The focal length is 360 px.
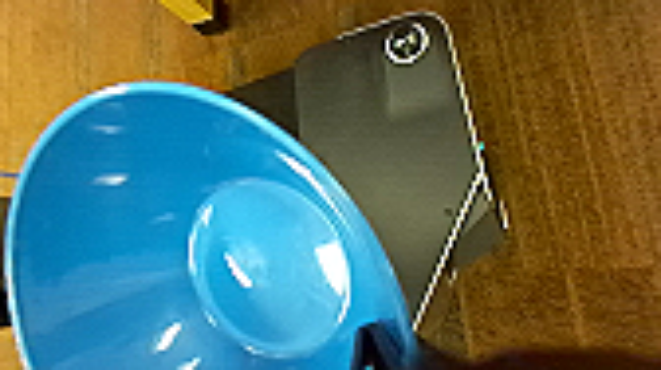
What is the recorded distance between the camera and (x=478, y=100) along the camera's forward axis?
2.325ft

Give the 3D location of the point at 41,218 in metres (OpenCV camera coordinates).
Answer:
(-0.130, 0.015, 0.160)

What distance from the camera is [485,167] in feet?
1.42

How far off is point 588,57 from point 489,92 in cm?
17.3

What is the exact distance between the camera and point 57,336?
0.16 m

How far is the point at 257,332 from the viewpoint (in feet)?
0.61

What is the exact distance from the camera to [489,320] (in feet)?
2.26

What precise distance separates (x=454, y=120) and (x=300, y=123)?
0.21 m

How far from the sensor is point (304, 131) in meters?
0.52

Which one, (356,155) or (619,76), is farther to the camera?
(619,76)

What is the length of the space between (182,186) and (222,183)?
2.0cm

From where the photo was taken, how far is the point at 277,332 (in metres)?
0.18

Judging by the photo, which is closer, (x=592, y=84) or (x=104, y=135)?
(x=104, y=135)

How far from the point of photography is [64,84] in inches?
46.19

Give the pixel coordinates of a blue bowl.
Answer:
[198,238]

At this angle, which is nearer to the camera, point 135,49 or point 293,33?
point 293,33

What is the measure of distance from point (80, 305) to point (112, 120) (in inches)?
3.75

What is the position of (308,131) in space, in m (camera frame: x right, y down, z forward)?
(-0.030, -0.077, 0.513)
